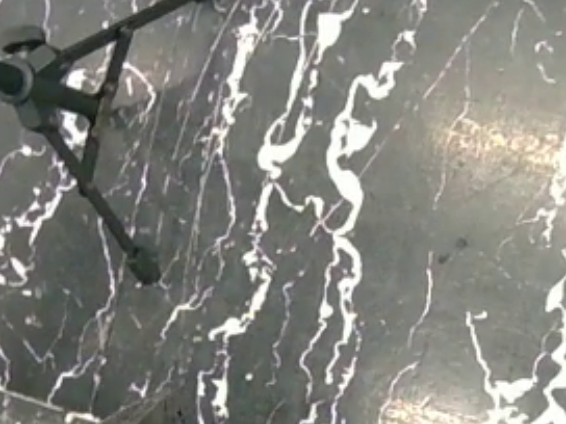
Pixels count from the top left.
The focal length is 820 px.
- the surface at column 479, row 360 camera range: 0.426 metres
- the surface at column 317, row 32 camera range: 0.469 metres
- the surface at column 396, row 131 camera range: 0.450 metres
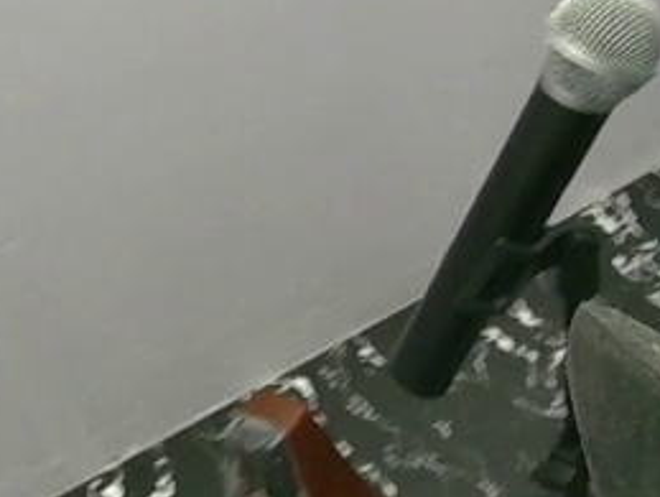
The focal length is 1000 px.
- the surface at column 640, row 375 camera range: 0.122 metres
- the surface at column 607, row 493 camera range: 0.135 metres
- the surface at column 401, row 411 camera range: 0.822 metres
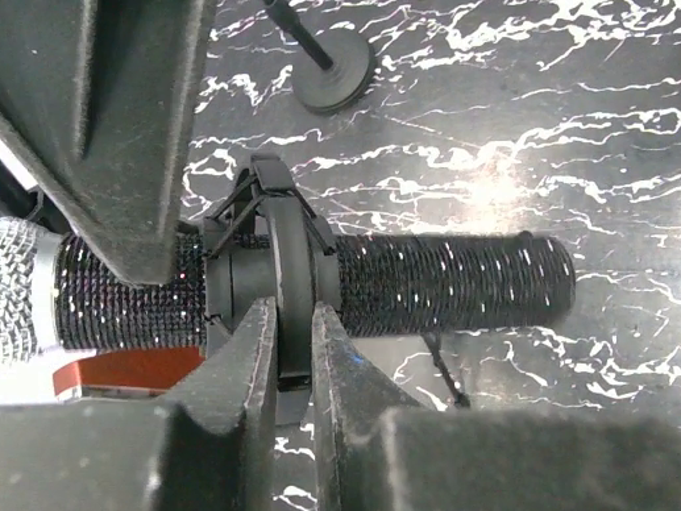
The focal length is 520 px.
- the surface at column 660, row 403 camera range: 0.439 metres
- the surface at column 669, row 134 camera range: 0.474 metres
- the surface at column 67, row 257 camera range: 0.163 metres
